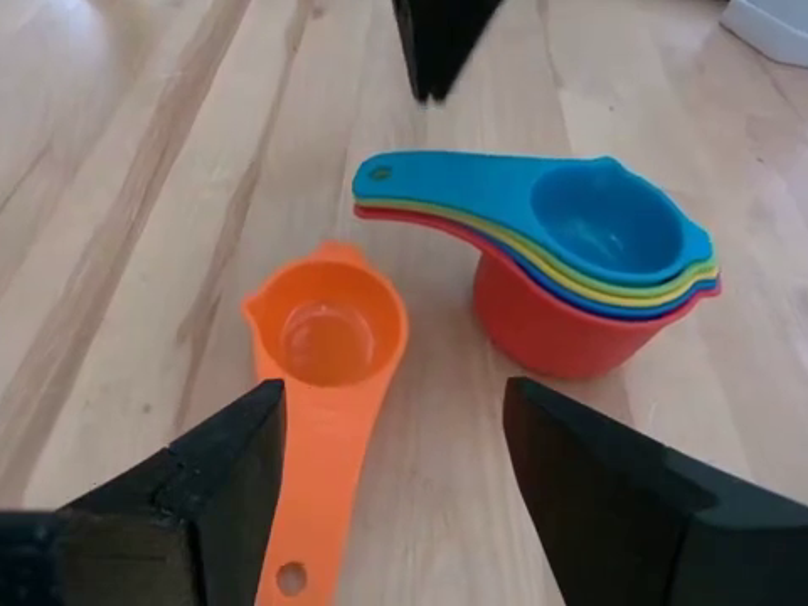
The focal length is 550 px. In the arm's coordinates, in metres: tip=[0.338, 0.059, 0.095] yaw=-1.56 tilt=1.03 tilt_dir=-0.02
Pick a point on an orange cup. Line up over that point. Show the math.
Orange cup: pixel (324, 344)
Going straight down, the gripper lands at: (354, 544)
Gap right in the image ≈ -0.013 m
Gap up in the image ≈ 0.079 m
Image right, in the arm's axes = (cos(yaw), sin(yaw)) = (cos(-1.56), sin(-1.56)) = (0.011, -1.000)
Image up, in the arm's axes = (-sin(yaw), cos(yaw)) = (1.000, 0.011)
Move = gap right * image right + gap up * image up = -0.013 * (0.011, -1.000) + 0.079 * (1.000, 0.011) = (0.079, 0.014) m
Target = tip + move = (0.338, 0.059) + (0.079, 0.014) = (0.417, 0.073) m
Length of the move = sqrt(0.079^2 + 0.014^2) = 0.080 m
Lined up before moving (within 0.02 m)? 0.080 >= 0.02, so no
